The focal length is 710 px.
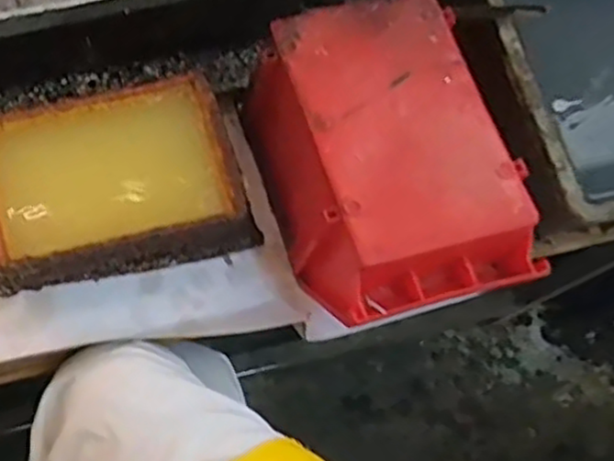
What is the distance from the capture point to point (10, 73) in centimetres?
60.1

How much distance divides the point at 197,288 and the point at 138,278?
0.051m

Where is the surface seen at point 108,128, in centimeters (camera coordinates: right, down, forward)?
(-16.0, -8.3, 56.2)

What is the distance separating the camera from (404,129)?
1.812 feet

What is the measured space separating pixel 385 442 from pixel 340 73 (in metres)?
1.008

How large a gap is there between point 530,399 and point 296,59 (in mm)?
1163

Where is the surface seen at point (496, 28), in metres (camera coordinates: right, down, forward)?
(0.151, -0.168, 0.675)

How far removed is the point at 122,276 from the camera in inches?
22.43

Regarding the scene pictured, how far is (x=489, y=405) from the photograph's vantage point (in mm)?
1479

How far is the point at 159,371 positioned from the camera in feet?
1.653

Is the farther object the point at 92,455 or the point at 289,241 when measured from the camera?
the point at 289,241

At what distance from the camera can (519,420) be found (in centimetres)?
149.7

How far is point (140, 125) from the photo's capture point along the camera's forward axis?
22.33 inches

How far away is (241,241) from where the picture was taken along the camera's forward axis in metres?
0.595

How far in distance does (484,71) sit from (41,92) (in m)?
0.386

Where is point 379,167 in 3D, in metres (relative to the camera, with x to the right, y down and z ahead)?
(0.046, -0.043, 0.534)

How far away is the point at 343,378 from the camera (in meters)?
1.398

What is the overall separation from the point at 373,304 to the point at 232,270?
12.0 centimetres

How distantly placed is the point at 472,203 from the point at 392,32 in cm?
14.8
